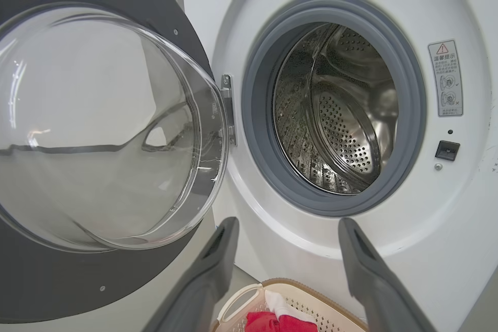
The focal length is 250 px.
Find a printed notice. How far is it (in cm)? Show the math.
Location: (443, 51)
Edges: (442, 42), (453, 115)
Apparent span = sqrt((453 - 442)^2 + (115 - 42)^2) = 74 px
Actual span ≈ 8.2 cm
Distance = focal length * actual span / apparent span = 250 * 8.2 / 74 = 27.7 cm
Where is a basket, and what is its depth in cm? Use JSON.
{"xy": [343, 329], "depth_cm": 46.0}
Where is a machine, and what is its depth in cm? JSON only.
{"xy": [375, 113], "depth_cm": 65.9}
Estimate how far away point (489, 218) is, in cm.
27.8
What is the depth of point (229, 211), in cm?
63.0
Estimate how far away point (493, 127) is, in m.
0.249
